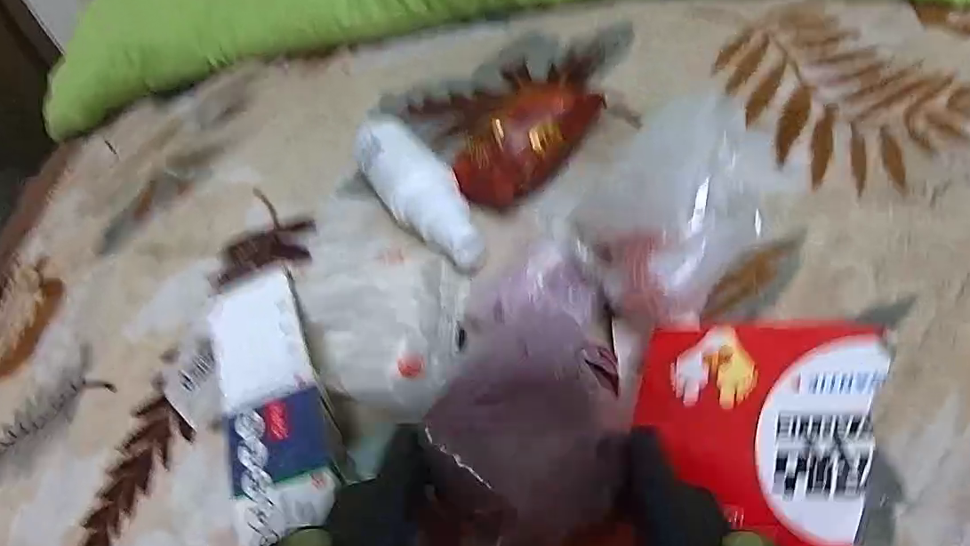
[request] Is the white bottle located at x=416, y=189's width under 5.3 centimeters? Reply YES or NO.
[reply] YES
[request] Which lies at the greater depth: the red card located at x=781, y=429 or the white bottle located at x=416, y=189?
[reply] The white bottle
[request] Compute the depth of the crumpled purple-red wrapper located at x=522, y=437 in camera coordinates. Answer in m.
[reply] 0.103 meters
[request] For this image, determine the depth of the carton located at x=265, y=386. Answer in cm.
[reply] 15.4 centimeters
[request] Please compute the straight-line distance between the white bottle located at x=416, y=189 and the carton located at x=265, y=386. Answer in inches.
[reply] 3.8 inches
